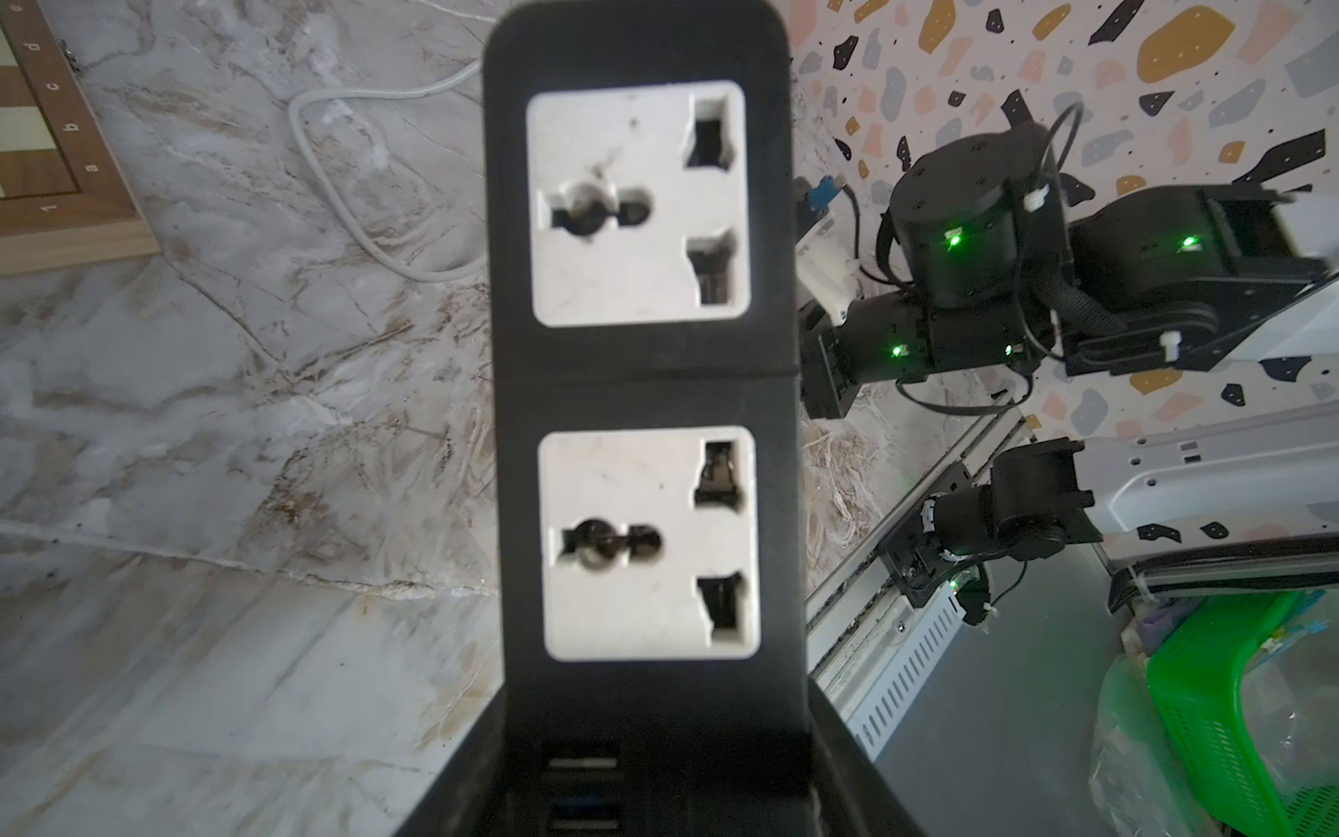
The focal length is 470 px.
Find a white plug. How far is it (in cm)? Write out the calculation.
Location: (648, 498)
Opposite edges: (646, 430), (653, 658)
Size in the image = sqrt((653 - 646)^2 + (658 - 430)^2) = 228 px
Actual size: about 3.0 cm
Distance from the camera = focal length * actual size / size in the image = 470 * 3.0 / 228 = 6.2 cm
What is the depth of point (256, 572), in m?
0.249
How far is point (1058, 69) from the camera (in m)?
0.548
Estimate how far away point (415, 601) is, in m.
0.279
